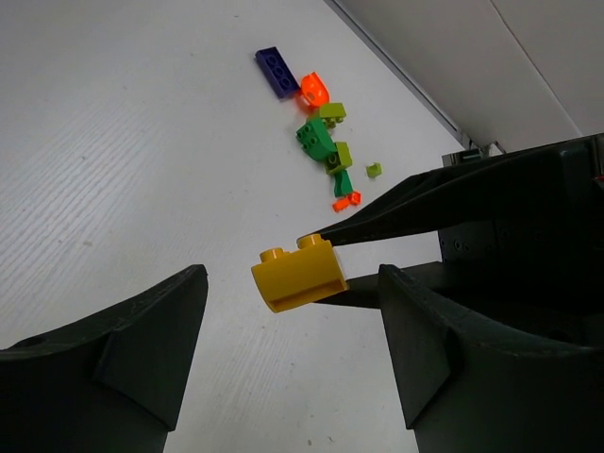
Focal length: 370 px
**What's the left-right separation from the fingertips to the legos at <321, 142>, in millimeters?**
27 millimeters to the right.

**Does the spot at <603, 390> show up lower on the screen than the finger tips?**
Yes.

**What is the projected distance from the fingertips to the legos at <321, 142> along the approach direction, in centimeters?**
Approximately 28 centimeters.

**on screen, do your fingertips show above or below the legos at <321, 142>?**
Below.

